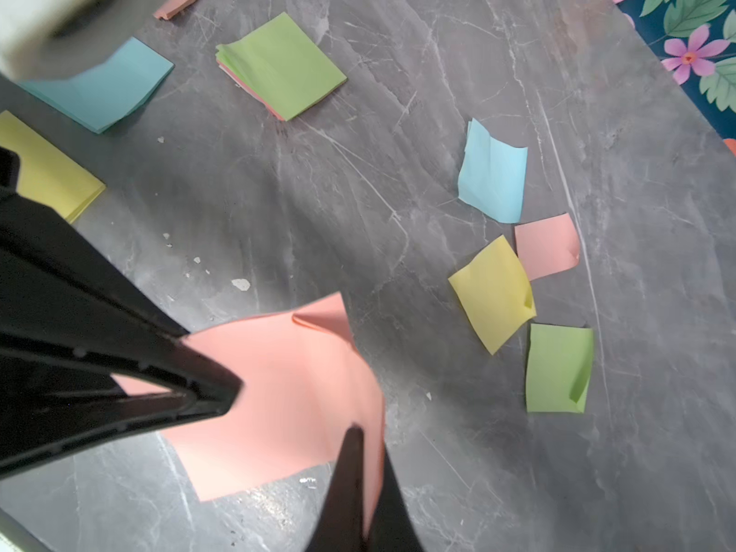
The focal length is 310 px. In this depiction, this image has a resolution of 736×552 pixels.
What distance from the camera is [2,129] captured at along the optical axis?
0.199 m

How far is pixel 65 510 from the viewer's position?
0.634 feet

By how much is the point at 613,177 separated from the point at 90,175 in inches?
19.20

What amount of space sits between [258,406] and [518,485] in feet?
0.903

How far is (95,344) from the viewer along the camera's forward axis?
0.072 metres

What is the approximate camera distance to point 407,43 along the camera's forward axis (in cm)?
29.7

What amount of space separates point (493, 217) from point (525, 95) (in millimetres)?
135

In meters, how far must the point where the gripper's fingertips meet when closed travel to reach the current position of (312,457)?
0.039

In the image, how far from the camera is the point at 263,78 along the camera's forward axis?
0.794ft

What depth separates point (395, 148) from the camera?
283 mm

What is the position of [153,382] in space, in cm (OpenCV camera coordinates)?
(-6.2, 2.8, 8.6)

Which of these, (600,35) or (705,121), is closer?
(600,35)

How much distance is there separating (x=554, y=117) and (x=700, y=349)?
28.8cm

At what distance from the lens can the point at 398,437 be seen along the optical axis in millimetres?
258

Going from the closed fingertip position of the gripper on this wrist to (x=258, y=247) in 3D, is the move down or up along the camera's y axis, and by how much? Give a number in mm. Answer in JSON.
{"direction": "up", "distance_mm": 70}

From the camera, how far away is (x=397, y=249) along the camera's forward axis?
274 millimetres

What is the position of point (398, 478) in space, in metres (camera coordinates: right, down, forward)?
(0.024, 0.153, 0.255)

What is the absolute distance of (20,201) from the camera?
7.6 centimetres

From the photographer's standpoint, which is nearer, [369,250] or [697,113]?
[369,250]

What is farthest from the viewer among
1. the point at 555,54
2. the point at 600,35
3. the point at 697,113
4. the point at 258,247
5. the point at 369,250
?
the point at 697,113

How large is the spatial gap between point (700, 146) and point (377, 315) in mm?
453

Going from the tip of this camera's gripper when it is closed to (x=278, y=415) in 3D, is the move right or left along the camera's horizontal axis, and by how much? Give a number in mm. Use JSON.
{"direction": "left", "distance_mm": 29}

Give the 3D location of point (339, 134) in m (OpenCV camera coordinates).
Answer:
(-0.025, -0.116, 0.269)

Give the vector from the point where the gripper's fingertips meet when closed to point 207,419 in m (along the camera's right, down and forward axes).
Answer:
(-0.051, -0.003, 0.009)

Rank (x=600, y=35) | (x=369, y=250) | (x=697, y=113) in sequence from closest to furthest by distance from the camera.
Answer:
(x=369, y=250), (x=600, y=35), (x=697, y=113)

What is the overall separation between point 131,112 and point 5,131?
8.0cm

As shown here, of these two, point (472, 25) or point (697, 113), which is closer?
point (472, 25)
